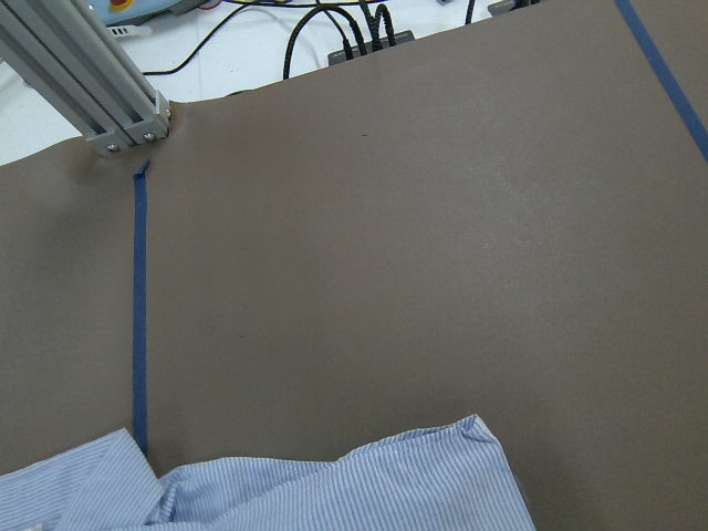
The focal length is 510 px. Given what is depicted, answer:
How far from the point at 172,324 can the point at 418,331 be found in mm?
172

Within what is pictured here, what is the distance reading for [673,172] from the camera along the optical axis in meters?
0.328

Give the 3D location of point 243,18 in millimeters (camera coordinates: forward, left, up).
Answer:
(632, 138, 304)

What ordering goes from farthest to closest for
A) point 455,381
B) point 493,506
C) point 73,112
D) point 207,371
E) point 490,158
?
1. point 73,112
2. point 490,158
3. point 207,371
4. point 455,381
5. point 493,506

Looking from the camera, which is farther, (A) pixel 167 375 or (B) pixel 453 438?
(A) pixel 167 375

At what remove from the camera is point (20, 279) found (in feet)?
1.316

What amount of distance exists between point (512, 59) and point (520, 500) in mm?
309

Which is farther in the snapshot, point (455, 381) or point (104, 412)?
point (104, 412)

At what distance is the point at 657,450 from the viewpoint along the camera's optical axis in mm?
268

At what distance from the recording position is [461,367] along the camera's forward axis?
0.306 meters

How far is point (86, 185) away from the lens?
426 millimetres

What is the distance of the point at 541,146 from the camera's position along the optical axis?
35.5 centimetres

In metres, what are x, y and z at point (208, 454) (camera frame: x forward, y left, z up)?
(0.317, 0.091, -0.118)

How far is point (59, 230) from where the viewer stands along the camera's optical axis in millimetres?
413

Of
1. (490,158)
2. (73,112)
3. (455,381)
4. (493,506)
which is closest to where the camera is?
(493,506)

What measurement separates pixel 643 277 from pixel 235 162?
0.979 feet

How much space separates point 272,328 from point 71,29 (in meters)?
0.232

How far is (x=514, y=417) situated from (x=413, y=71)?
10.65 inches

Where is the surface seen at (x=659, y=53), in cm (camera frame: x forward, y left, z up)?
(36.7, -21.9, 15.2)

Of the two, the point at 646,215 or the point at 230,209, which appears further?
the point at 230,209

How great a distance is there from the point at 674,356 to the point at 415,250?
0.528 ft

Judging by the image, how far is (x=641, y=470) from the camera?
26.6cm

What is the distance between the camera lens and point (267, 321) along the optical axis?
343 mm
